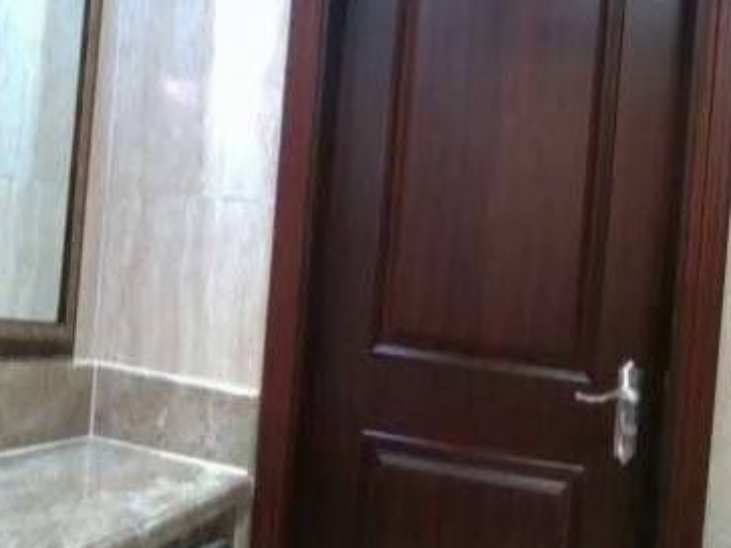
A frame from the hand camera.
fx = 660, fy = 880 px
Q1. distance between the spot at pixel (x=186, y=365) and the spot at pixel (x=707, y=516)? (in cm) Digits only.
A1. 100.8

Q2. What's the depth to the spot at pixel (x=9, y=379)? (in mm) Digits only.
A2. 1117

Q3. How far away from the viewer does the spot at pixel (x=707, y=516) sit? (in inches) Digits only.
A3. 44.7

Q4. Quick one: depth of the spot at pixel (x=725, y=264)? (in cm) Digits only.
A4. 115.5

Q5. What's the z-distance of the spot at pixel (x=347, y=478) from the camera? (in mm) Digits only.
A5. 1345

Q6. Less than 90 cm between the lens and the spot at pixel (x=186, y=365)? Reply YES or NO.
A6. NO

